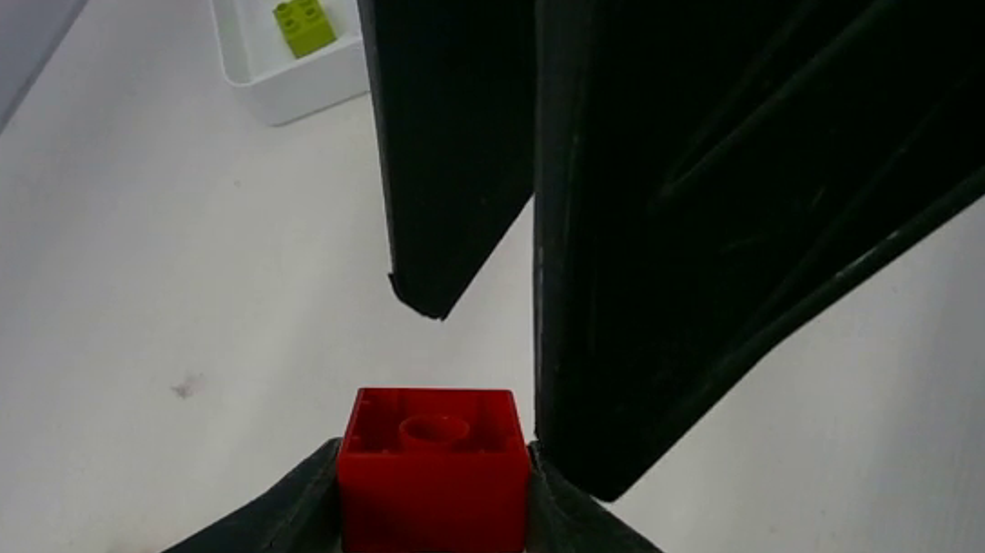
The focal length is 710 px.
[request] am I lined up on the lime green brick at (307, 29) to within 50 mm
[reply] No
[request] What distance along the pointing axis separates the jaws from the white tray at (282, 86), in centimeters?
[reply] About 33.8 cm
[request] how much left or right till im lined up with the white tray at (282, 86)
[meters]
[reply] Left: 0.107 m
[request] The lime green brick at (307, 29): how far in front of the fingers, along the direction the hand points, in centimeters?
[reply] About 39.1 cm
